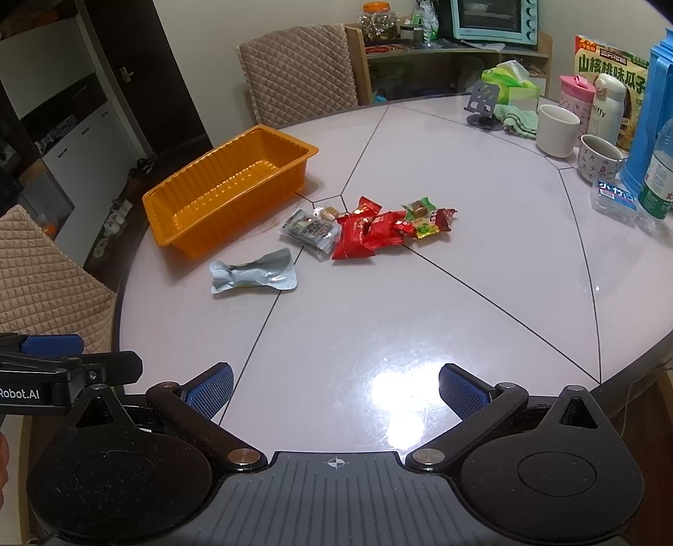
1. Looking at this photo, what's the depth of the silver pouch near column 255, row 273?
37.4cm
2. If I drew a straight line from the silver pouch near column 255, row 273 to the tissue pack near column 511, row 86, how long would it be?
68.2cm
3. From the camera's point of view, is the tissue pack near column 511, row 86 or the point at column 242, row 525 farther away?
the tissue pack near column 511, row 86
